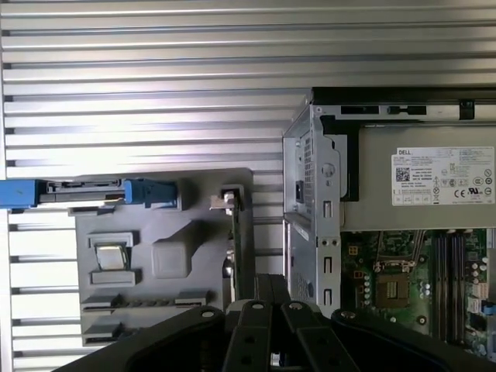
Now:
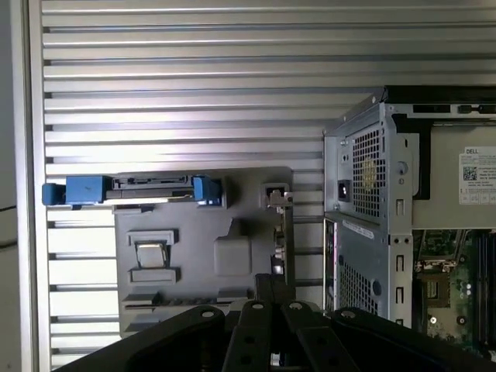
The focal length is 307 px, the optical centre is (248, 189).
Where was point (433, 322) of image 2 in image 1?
[393, 321]
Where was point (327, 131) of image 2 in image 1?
[284, 132]
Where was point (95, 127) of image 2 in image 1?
[56, 130]
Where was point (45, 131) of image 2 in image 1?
[5, 134]
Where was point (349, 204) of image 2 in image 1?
[303, 205]
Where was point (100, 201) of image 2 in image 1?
[33, 204]
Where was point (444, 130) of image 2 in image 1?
[376, 131]
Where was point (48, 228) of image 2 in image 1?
[10, 231]
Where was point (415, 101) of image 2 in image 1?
[343, 103]
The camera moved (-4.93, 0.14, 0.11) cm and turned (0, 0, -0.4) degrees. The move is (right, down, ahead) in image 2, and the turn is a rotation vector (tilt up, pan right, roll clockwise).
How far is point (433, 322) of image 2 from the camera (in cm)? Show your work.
Match in image 1: (393, 321)
Lens distortion: small
With the camera's turn undone = (393, 321) rotated by (0, 0, 0.4) degrees = (392, 322)
Shift in x = 392 − 433 = -41 px
Pixels from centre = 392 − 248 = 144 px
Depth = (focal length × move right − pixels from centre × move ahead) ÷ shift = (307 × (-4.93) − 144 × 0.11) ÷ (-41) = (-1513.51 − 15.84) ÷ (-41) = -1529.35 ÷ (-41) = 37.3 cm
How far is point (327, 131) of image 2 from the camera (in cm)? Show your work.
Match in image 1: (284, 132)
Lens distortion: small
With the camera's turn undone = (284, 132) rotated by (0, 0, 0.4) degrees = (284, 132)
Shift in x = 284 − 327 = -43 px
Pixels from centre = 284 − 248 = 36 px
Depth = (focal length × move right − pixels from centre × move ahead) ÷ shift = (307 × (-4.93) − 36 × 0.11) ÷ (-43) = (-1513.51 − 3.96) ÷ (-43) = -1517.47 ÷ (-43) = 35.3 cm
